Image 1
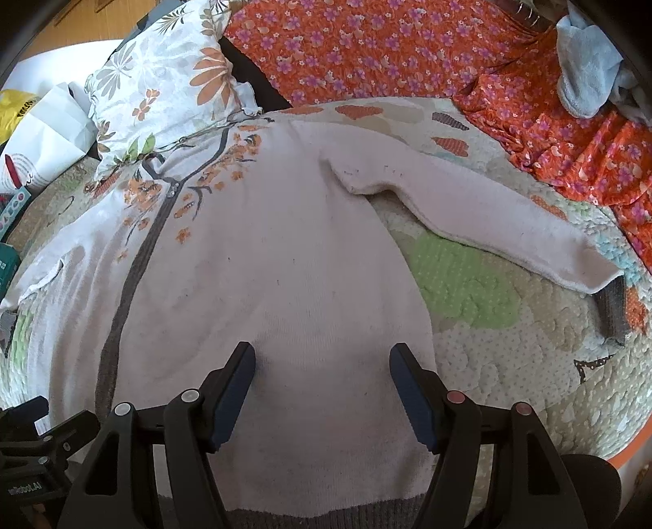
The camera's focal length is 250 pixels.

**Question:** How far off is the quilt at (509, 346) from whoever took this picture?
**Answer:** Approx. 4.8 in

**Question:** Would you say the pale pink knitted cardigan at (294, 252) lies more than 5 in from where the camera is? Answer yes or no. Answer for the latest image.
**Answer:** Yes

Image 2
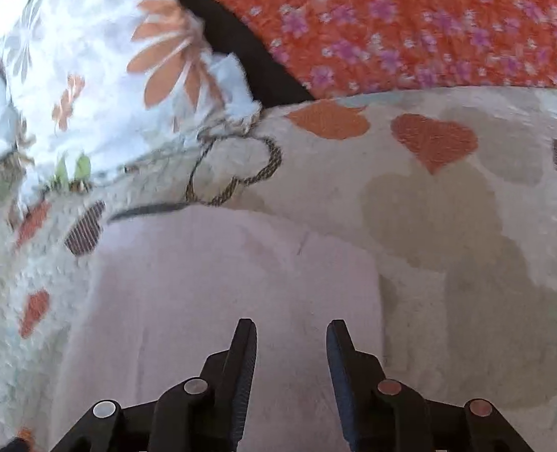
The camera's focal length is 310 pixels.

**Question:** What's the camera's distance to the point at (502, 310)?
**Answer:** Approx. 6.1 in

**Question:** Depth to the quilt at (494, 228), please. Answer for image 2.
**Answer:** Approx. 7.5 in

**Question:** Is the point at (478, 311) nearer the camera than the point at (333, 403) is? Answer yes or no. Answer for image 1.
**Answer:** No

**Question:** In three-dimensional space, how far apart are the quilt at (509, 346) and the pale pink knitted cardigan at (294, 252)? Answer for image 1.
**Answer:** Approx. 6.3 in

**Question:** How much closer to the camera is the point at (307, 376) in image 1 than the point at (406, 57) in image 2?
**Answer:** 8.5 in

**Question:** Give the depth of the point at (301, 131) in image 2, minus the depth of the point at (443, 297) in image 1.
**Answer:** 6.6 in

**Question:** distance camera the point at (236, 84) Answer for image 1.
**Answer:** Approx. 15.5 in

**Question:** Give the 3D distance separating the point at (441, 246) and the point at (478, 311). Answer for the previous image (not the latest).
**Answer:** Approx. 2.4 in

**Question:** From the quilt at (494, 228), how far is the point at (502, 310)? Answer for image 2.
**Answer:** Approx. 2.6 in

